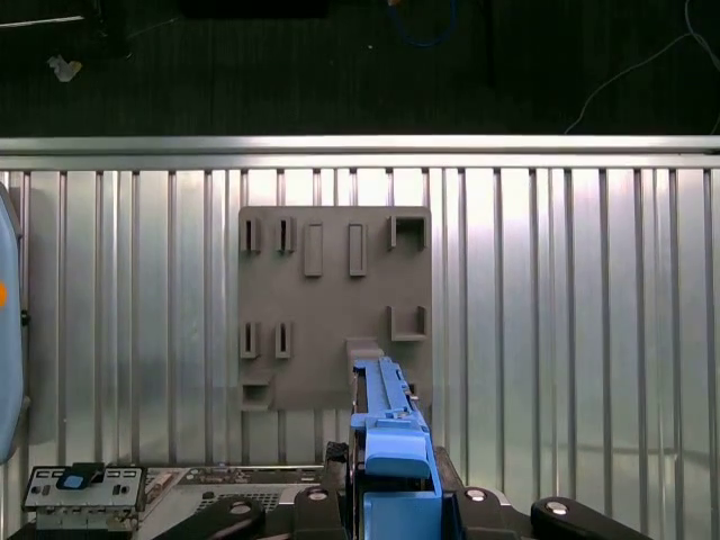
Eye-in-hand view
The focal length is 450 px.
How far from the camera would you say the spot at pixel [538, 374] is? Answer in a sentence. In camera coordinates, the spot at pixel [538, 374] has a depth of 489 millimeters.
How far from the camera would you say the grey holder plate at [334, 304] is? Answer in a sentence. In camera coordinates, the grey holder plate at [334, 304] has a depth of 474 millimeters.
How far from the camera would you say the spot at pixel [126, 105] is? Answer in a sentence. In camera coordinates, the spot at pixel [126, 105] has a depth of 1289 millimeters.
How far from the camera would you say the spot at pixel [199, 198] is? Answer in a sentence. In camera coordinates, the spot at pixel [199, 198] has a depth of 483 millimeters.
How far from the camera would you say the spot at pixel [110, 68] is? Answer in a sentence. In camera coordinates, the spot at pixel [110, 68] has a depth of 1288 millimeters.
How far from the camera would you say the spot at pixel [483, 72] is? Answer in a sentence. In camera coordinates, the spot at pixel [483, 72] has a depth of 1314 millimeters.
